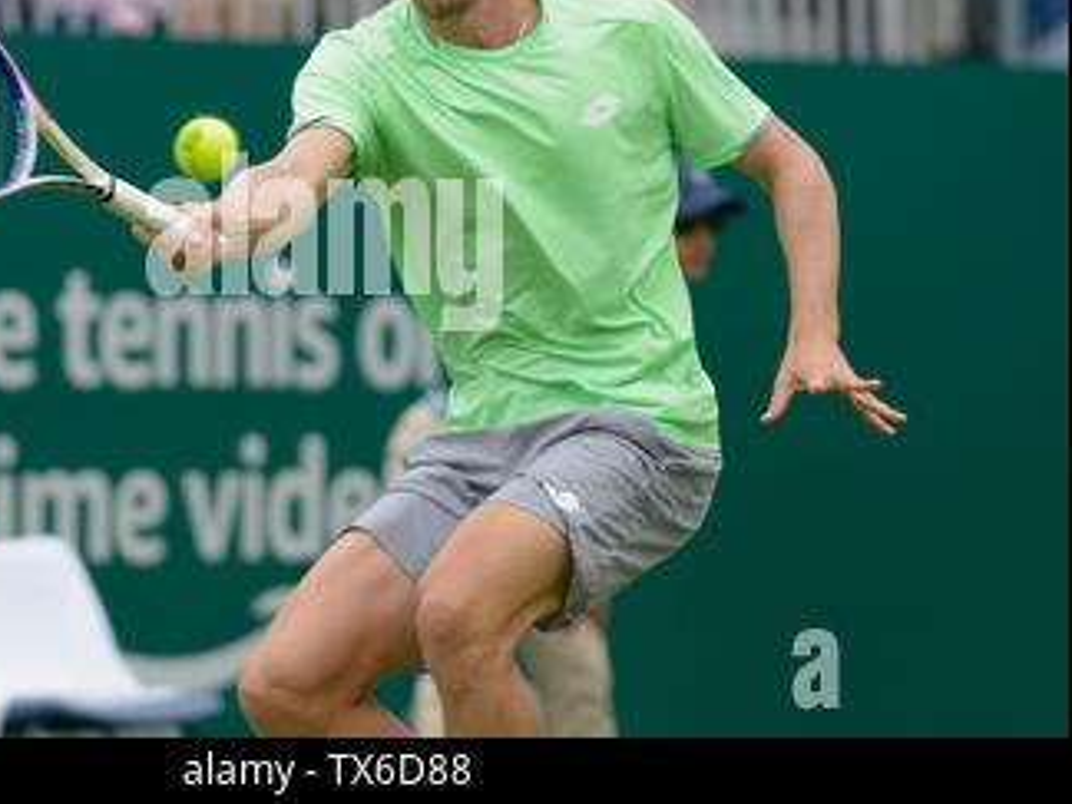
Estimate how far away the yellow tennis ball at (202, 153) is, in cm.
1161.7
